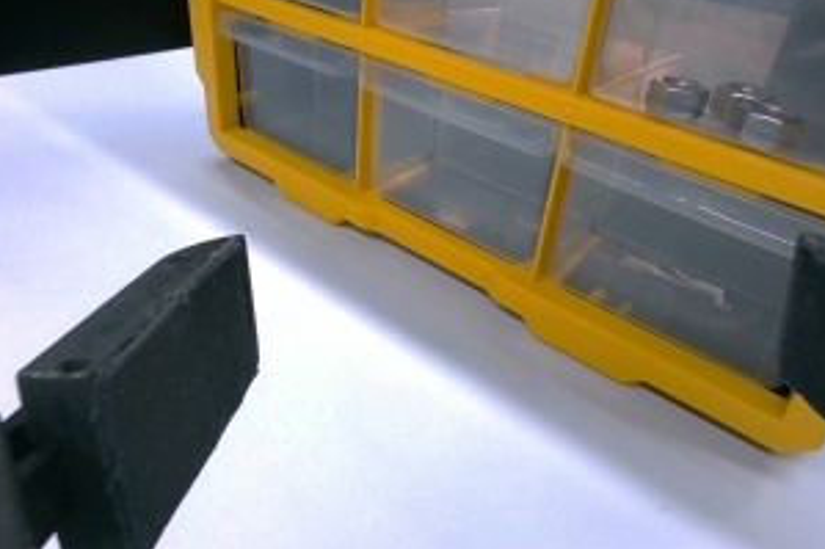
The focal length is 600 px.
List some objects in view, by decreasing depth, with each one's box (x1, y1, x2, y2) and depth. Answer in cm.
- clear plastic drawer: [221, 14, 359, 177], 36.5 cm
- clear plastic drawer: [367, 63, 560, 262], 30.2 cm
- metal hex nut: [646, 77, 709, 121], 22.6 cm
- metal hex nut: [709, 83, 767, 132], 21.5 cm
- metal hex nut: [739, 105, 803, 149], 21.0 cm

